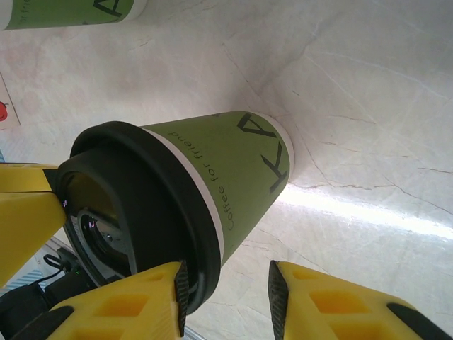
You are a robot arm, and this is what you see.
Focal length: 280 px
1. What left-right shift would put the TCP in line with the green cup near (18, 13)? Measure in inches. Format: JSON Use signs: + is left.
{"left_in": 4.3}
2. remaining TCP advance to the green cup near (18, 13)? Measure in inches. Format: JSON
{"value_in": 3.9}
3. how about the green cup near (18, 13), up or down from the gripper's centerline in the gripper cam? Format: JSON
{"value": "up"}
